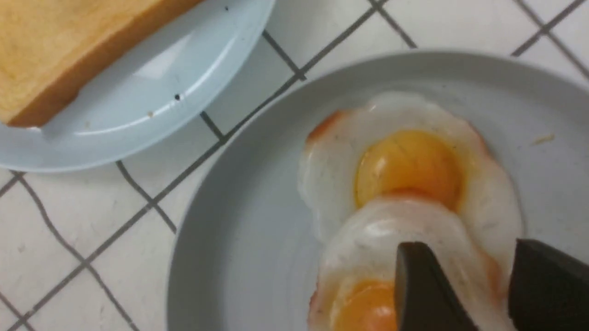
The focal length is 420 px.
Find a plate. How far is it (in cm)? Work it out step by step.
Location: (154, 90)
Edges: (18, 169), (268, 18)
Apparent size = √((268 − 18)² + (169 − 18)²) = 292 px
True size ≈ 11.2 cm
Depth = focal length × true size / apparent size = 420 × 11.2 / 292 = 16.1 cm
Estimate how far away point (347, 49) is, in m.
0.17
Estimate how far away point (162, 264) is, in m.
0.18
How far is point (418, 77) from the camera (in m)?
0.15
